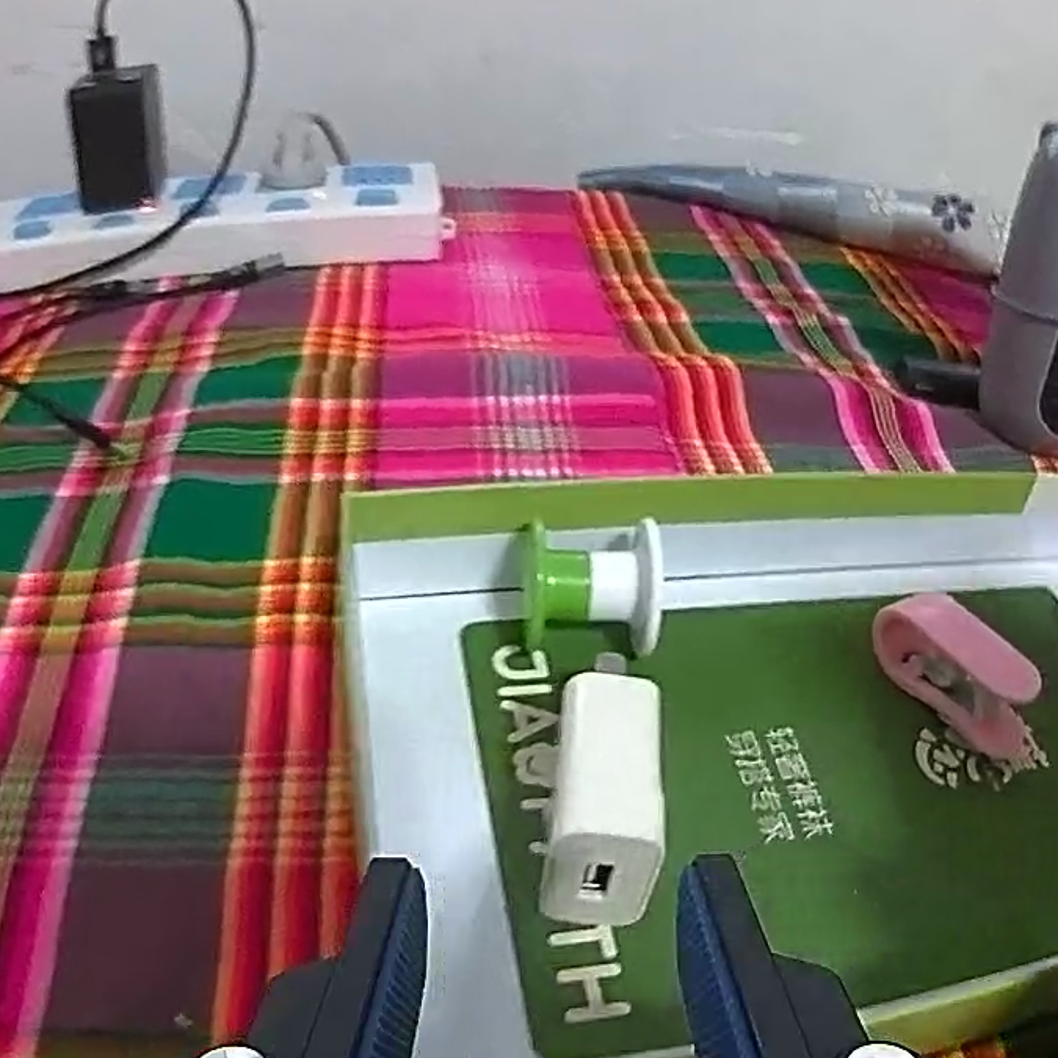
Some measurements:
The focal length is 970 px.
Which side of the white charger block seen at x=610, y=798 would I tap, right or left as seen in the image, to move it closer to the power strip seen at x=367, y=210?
right
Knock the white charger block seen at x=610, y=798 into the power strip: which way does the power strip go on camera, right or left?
left
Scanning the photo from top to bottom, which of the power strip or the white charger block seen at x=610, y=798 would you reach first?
the power strip
